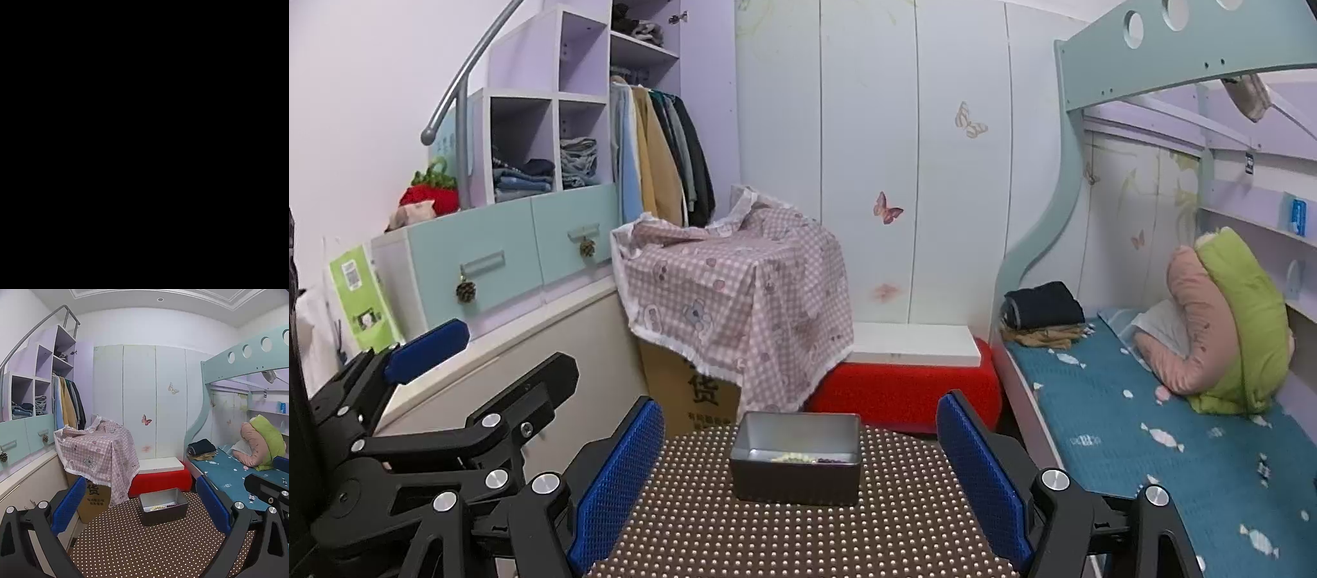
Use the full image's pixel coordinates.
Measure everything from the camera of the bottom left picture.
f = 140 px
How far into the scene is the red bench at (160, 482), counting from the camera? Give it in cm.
144.3 centimeters.

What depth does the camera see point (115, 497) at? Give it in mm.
838 millimeters.

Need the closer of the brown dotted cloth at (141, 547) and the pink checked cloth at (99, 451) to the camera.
The brown dotted cloth.

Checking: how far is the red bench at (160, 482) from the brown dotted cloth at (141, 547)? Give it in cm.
120.2 centimeters.

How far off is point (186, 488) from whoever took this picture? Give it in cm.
150.2 centimeters.

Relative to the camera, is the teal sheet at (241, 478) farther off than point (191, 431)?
No.

